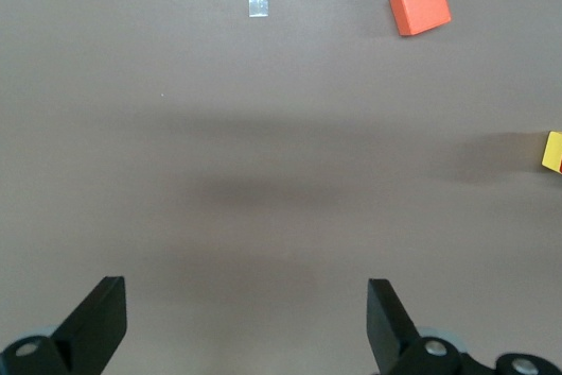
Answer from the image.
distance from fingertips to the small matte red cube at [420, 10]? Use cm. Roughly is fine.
~41 cm
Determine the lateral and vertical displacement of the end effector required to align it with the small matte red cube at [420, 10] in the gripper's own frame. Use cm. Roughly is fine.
right: 18 cm, up: 18 cm
